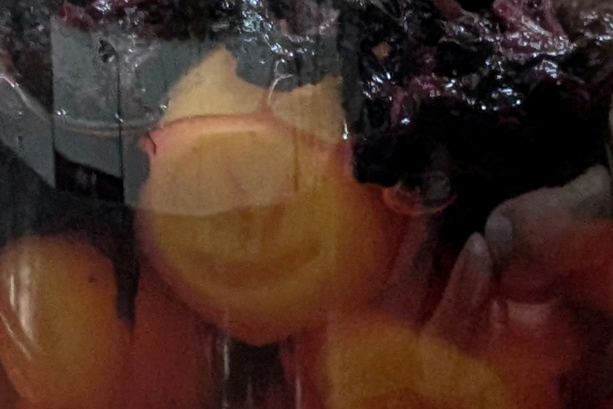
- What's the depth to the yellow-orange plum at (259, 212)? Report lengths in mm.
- It's roughly 293mm from the lens.
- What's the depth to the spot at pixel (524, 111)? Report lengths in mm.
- It's roughly 284mm from the lens.
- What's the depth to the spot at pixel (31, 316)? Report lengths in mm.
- It's roughly 317mm from the lens.
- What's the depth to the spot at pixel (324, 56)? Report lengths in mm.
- It's roughly 294mm from the lens.
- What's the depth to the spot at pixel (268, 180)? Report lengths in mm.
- It's roughly 293mm from the lens.
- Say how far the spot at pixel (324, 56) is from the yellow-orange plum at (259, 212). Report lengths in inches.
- Roughly 0.8in in a straight line.
